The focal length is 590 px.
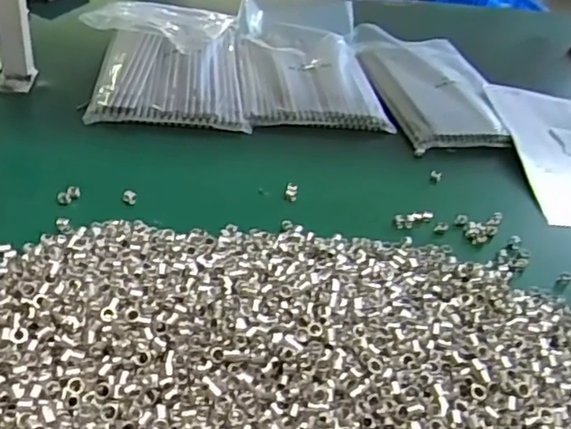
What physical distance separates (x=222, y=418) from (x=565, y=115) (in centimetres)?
69.1

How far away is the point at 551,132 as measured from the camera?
2.546 ft

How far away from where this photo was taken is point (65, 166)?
59.1 cm

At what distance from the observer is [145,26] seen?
2.759 feet

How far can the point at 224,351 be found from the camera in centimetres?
39.0

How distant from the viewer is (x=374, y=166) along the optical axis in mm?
679

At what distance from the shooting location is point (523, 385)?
1.340 feet

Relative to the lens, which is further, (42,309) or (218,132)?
(218,132)

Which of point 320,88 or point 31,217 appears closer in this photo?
point 31,217

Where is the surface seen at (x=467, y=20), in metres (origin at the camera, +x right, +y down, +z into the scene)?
(0.476, -0.507, 1.547)

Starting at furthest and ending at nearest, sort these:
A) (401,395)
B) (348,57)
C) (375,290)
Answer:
(348,57) → (375,290) → (401,395)

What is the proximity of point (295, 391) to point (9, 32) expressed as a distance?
56.2cm

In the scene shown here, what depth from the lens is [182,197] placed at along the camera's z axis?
1.898 feet

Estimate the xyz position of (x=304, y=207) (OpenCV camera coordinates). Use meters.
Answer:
(0.018, -0.007, 0.588)

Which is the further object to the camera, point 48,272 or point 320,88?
point 320,88

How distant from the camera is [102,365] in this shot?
38.9cm

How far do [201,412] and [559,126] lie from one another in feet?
2.137

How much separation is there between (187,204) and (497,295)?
0.292 meters

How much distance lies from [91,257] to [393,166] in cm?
36.8

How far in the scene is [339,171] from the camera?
657 millimetres

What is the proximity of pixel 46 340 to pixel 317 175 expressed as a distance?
0.337 m

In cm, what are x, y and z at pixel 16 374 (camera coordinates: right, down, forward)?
(-17.2, 10.1, 37.5)

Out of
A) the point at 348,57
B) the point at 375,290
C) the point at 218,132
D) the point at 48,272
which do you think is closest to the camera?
the point at 48,272
